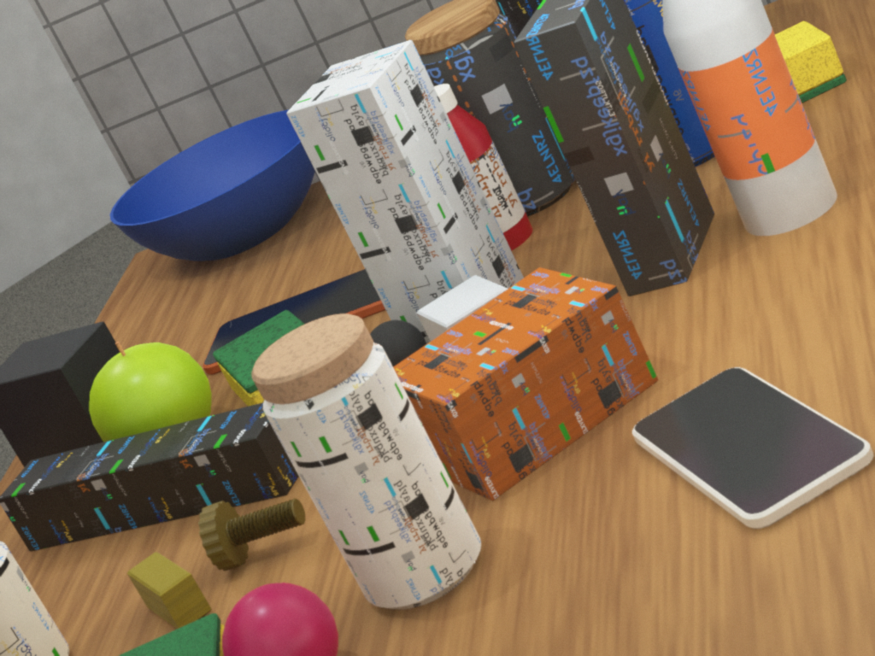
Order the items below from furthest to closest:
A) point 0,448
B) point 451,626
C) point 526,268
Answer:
point 0,448 → point 526,268 → point 451,626

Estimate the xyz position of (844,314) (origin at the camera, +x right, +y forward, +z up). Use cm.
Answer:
(22.2, 105.3, 0.7)

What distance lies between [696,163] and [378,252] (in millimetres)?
249

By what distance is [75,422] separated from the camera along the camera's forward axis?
1328 mm

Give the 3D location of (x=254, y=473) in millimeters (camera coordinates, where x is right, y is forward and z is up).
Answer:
(-110, 1157, -87)

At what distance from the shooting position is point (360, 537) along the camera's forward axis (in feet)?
3.139

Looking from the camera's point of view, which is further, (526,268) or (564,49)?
(526,268)

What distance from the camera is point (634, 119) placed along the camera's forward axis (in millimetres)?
1160

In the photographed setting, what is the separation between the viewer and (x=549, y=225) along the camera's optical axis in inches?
53.60

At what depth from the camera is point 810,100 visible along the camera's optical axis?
1.354 m

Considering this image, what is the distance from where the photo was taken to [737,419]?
38.77 inches

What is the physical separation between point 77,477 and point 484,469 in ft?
1.006

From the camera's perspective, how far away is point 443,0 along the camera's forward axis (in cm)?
170.5

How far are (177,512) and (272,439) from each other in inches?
3.36

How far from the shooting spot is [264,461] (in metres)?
1.150

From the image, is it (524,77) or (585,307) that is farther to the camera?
(524,77)

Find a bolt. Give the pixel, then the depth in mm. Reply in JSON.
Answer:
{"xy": [238, 531], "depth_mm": 1090}

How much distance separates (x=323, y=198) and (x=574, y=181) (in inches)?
11.90
